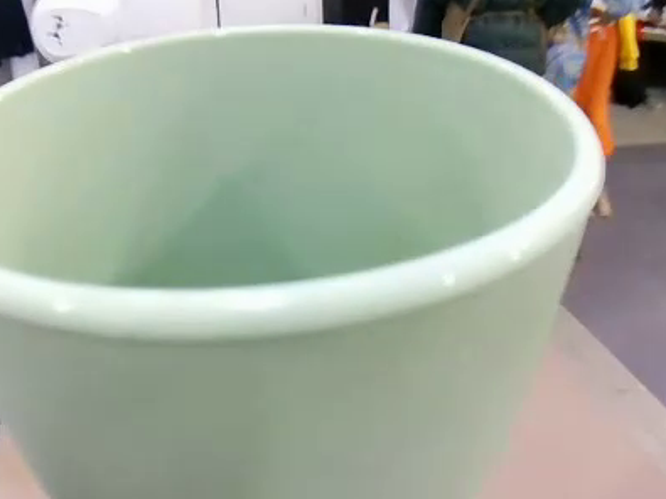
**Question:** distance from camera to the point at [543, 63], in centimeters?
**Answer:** The camera is 190.1 cm from the point at [543, 63].

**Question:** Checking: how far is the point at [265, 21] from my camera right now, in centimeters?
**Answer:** Approximately 393.2 cm.

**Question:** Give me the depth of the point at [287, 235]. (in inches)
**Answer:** The depth is 5.2 in.

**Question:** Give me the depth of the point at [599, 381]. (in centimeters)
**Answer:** Close to 180.8 cm.

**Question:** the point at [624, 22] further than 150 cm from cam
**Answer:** Yes

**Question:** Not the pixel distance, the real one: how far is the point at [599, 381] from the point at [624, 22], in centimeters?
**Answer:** ~163.3 cm

